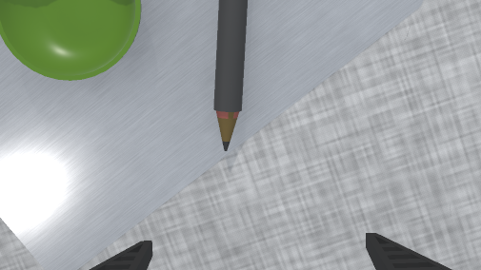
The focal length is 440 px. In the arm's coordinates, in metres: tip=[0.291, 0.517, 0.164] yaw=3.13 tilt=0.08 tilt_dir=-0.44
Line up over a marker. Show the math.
Marker: at (230, 43)
Spot straight below the gripper: (272, 154)
Offset right in the picture ≈ -0.024 m
Offset up in the picture ≈ 0.075 m
Picture right, in the arm's axes = (cos(yaw), sin(yaw)) = (cos(3.13), sin(3.13)) = (-1.000, 0.012)
Picture up, in the arm's axes = (-sin(yaw), cos(yaw)) = (-0.012, -1.000)
Move = offset right · picture right + offset up · picture up = -0.024 · (-1.000, 0.012) + 0.075 · (-0.012, -1.000) = (0.023, -0.075) m
Goal = tip + move = (0.291, 0.517) + (0.023, -0.075) = (0.314, 0.442) m
Distance to move = √(0.023² + (-0.075)²) = 0.078 m
Lined up before moving (within 0.02 m)? 0.078 ≥ 0.02, so no
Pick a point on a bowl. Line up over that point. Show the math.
Bowl: at (67, 5)
Spot straight below the gripper: (272, 154)
Offset right in the picture ≈ -0.131 m
Offset up in the picture ≈ 0.100 m
Picture right, in the arm's axes = (cos(yaw), sin(yaw)) = (cos(3.13), sin(3.13)) = (-1.000, 0.012)
Picture up, in the arm's axes = (-sin(yaw), cos(yaw)) = (-0.012, -1.000)
Move = offset right · picture right + offset up · picture up = -0.131 · (-1.000, 0.012) + 0.100 · (-0.012, -1.000) = (0.130, -0.102) m
Goal = tip + move = (0.291, 0.517) + (0.130, -0.102) = (0.421, 0.415) m
Distance to move = √(0.130² + (-0.102)²) = 0.165 m
Lined up before moving (within 0.02 m)? 0.165 ≥ 0.02, so no
